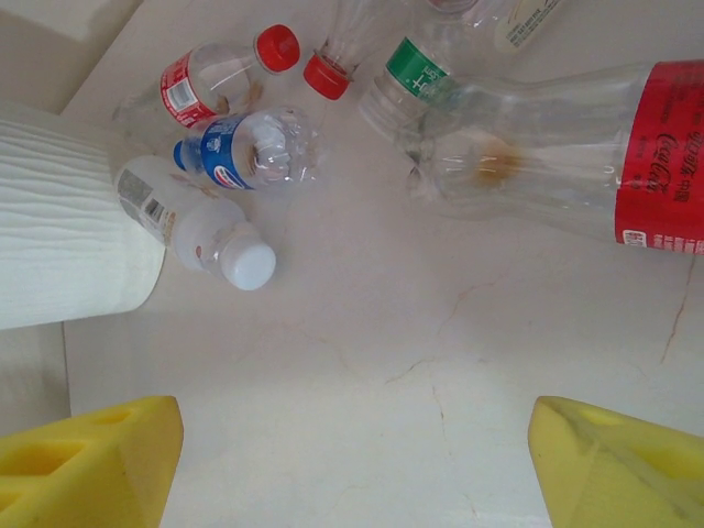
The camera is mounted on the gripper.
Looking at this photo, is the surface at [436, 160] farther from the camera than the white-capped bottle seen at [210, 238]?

No

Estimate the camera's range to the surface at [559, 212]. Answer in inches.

About 7.2 in

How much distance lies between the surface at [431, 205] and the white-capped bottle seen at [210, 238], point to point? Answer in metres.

About 0.184 m

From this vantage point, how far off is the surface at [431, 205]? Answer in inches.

About 9.1 in

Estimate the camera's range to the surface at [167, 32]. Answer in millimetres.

About 488 mm

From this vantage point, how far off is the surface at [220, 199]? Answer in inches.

About 14.2 in

